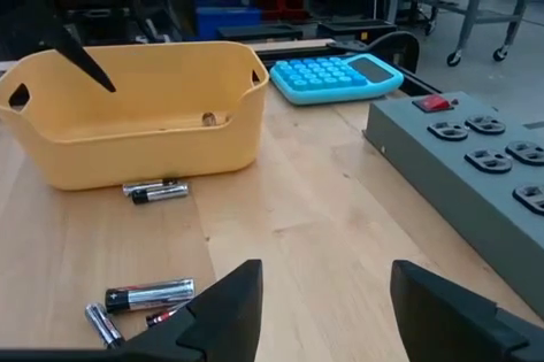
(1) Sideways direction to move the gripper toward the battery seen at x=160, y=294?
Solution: left
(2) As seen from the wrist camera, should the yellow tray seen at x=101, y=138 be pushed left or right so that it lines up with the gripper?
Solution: right
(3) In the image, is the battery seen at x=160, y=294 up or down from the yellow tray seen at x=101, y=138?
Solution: down
